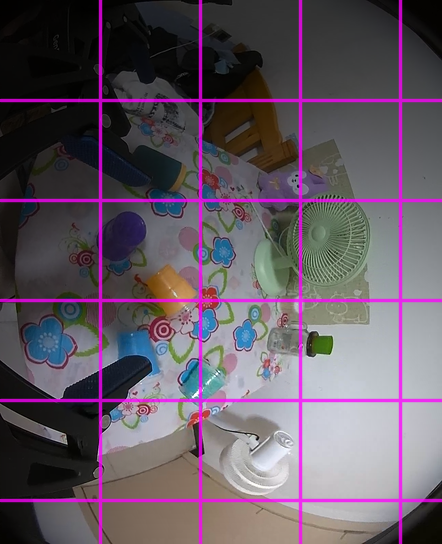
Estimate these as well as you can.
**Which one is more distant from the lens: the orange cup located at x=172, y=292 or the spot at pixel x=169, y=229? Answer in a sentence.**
Comparing the spot at pixel x=169, y=229 and the orange cup located at x=172, y=292, the more distant object is the spot at pixel x=169, y=229.

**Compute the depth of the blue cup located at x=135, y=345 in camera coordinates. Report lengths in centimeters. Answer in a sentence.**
The blue cup located at x=135, y=345 appears at a camera distance of 28.7 centimetres.

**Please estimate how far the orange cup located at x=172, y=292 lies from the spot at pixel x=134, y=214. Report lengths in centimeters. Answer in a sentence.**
From the orange cup located at x=172, y=292 to the spot at pixel x=134, y=214 it is 13.8 centimetres.

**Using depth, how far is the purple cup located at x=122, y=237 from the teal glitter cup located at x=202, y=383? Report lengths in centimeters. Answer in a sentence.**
The purple cup located at x=122, y=237 and the teal glitter cup located at x=202, y=383 sit about 29.5 centimetres from each other.

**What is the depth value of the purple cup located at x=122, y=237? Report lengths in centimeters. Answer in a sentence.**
Relative to the camera, the purple cup located at x=122, y=237 sits at a depth of 27.1 centimetres.

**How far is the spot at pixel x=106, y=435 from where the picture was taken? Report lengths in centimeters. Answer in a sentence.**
The distance between the lens and the spot at pixel x=106, y=435 is 26.3 centimetres.

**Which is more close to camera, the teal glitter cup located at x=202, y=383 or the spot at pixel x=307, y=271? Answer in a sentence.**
Between the teal glitter cup located at x=202, y=383 and the spot at pixel x=307, y=271, the one that comes first in depth is the teal glitter cup located at x=202, y=383.

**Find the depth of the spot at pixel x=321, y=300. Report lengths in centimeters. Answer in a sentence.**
Seen from the camera, the spot at pixel x=321, y=300 lies at a depth of 59.8 centimetres.

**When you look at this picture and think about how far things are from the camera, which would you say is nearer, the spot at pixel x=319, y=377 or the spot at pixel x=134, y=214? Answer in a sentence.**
In this photo, of the spot at pixel x=319, y=377 and the spot at pixel x=134, y=214, the one closer to the camera is the spot at pixel x=134, y=214.

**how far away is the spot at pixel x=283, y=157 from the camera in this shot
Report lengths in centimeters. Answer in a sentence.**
The depth of the spot at pixel x=283, y=157 is 62.4 centimetres.

